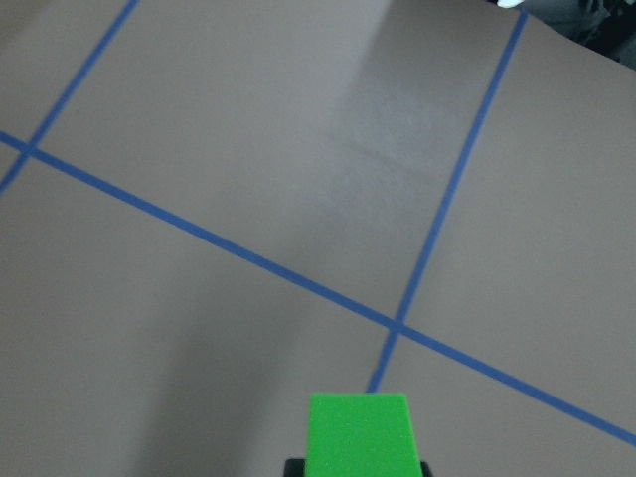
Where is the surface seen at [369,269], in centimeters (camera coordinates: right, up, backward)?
(5.0, -3.3, -45.9)

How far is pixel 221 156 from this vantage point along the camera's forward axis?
47.3 centimetres

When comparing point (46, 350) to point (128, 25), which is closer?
point (46, 350)

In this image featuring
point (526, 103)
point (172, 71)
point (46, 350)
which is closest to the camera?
point (46, 350)

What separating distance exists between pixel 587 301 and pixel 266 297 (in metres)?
0.329

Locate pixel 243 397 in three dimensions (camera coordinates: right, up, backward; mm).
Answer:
(-69, -146, -420)

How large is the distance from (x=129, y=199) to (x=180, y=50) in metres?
0.175

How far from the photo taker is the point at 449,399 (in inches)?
17.20

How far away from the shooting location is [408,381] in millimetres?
437

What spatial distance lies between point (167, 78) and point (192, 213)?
153 mm

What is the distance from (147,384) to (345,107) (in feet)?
1.116

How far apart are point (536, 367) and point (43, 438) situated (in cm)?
45.8

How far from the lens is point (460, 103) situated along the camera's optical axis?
0.515 metres

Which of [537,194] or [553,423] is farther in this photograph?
[537,194]

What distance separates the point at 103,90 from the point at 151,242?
173 mm

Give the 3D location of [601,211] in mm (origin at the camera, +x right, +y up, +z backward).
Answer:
(307, 28, -499)

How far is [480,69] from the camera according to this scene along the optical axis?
529 mm

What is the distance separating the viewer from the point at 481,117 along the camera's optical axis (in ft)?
1.684

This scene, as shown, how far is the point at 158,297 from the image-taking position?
433 mm

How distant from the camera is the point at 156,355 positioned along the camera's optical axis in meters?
0.421

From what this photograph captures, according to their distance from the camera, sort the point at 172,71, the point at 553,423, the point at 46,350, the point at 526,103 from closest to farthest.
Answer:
the point at 46,350 → the point at 553,423 → the point at 172,71 → the point at 526,103

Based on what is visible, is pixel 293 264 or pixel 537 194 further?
pixel 537 194

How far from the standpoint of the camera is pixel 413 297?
17.98 inches
